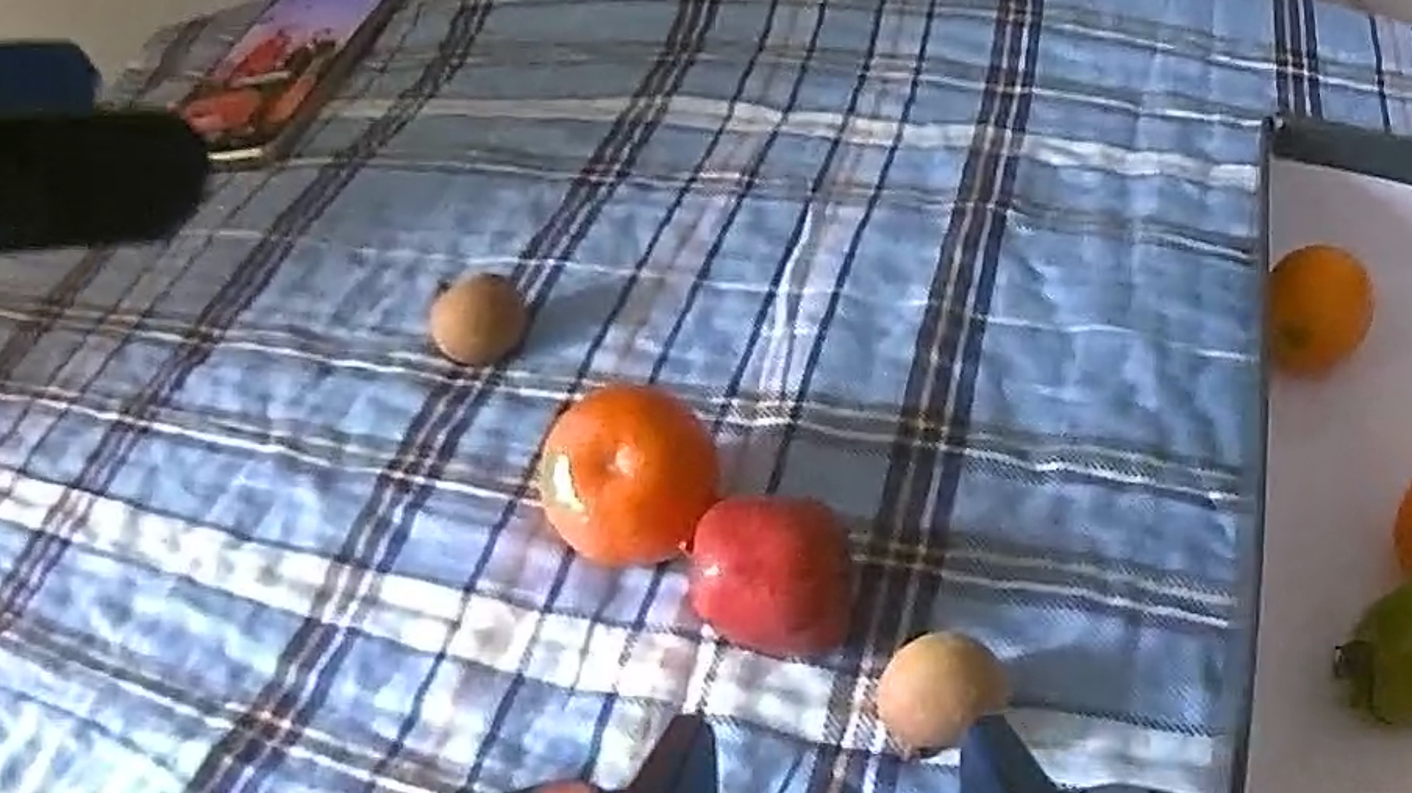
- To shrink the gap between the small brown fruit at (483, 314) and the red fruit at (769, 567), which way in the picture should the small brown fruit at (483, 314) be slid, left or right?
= right
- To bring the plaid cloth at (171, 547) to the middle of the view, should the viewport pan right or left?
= left
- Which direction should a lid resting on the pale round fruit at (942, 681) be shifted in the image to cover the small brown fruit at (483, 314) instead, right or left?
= left
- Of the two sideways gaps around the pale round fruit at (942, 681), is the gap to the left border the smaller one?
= no
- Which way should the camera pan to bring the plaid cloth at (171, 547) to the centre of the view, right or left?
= left
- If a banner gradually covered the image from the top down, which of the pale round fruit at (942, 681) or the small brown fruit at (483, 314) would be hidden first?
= the small brown fruit
